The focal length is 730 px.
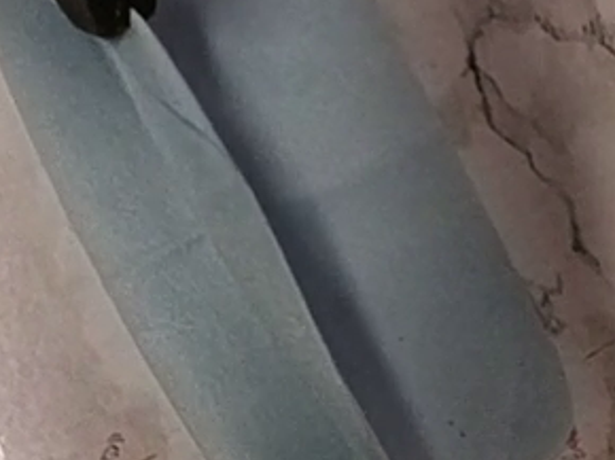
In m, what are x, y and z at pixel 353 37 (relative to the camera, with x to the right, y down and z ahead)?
(0.009, -0.038, 0.142)

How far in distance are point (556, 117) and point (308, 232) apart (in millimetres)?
59

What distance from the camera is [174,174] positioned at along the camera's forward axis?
0.435 feet

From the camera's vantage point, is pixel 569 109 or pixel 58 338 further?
pixel 569 109

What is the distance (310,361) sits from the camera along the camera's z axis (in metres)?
0.132

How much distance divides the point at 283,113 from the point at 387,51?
0.025 meters

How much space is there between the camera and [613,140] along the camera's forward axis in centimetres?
14.9

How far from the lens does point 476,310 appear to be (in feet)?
0.455

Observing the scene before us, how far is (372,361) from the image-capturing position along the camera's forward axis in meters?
0.134

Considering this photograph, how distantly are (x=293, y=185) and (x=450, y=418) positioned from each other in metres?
0.053

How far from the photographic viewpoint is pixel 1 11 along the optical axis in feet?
0.427

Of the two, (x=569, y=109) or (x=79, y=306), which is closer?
(x=79, y=306)

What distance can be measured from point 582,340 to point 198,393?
7.7cm

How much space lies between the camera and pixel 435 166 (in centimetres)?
14.1

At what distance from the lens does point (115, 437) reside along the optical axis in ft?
0.409

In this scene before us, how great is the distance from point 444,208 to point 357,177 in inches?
0.72

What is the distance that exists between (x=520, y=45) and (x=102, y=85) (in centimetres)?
8.7

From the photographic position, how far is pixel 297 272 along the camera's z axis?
0.134m

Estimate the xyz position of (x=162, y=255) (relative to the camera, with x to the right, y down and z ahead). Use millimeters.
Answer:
(-26, 5, 130)

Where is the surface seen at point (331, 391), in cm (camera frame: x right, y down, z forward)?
(0.4, 2.9, 13.2)
